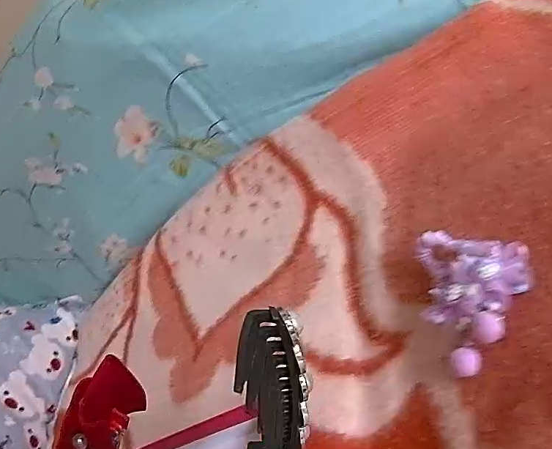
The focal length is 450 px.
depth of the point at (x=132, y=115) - 49.1 centimeters
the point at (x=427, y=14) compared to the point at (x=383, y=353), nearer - the point at (x=383, y=353)
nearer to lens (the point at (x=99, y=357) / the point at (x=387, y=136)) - the point at (x=387, y=136)
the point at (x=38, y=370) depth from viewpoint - 59.1 centimeters
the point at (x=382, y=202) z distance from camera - 36.5 centimeters
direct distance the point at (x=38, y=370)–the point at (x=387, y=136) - 58.0 centimeters
